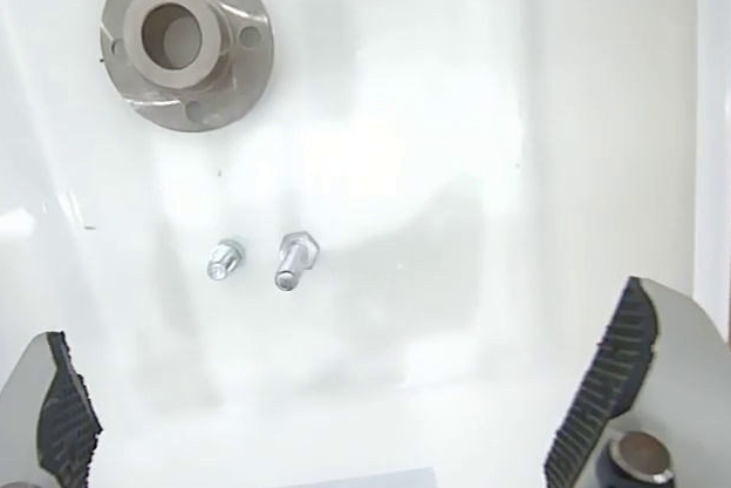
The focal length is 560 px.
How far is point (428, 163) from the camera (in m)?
0.205
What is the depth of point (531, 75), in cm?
19.5
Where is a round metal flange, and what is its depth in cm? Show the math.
Position in the image: (185, 31)
Opposite edges: (101, 39), (272, 39)
Span in the image = 272 - 101 = 171 px
Actual span ≈ 5.4 cm
Distance = focal length × actual span / span in the image = 560 × 5.4 / 171 = 17.7 cm
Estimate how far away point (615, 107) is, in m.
0.199
